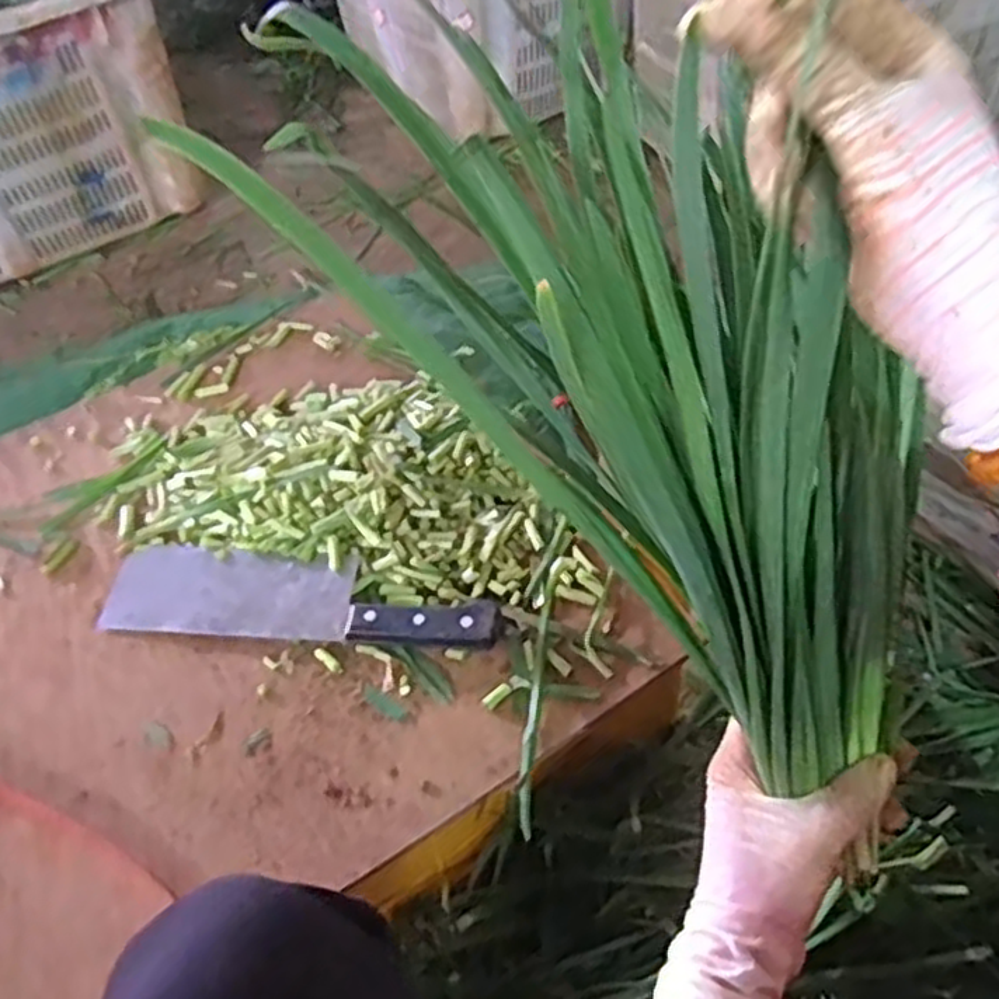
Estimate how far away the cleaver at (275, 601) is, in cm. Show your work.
Endpoints: (110, 588), (499, 609)
Real size: about 26.9 cm
Apparent size = sqrt((499 - 110)^2 + (609 - 588)^2) = 390 px
Focal length: about 910 px
Distance from the camera = focal length * real size / apparent size = 910 * 26.9 / 390 = 62.8 cm
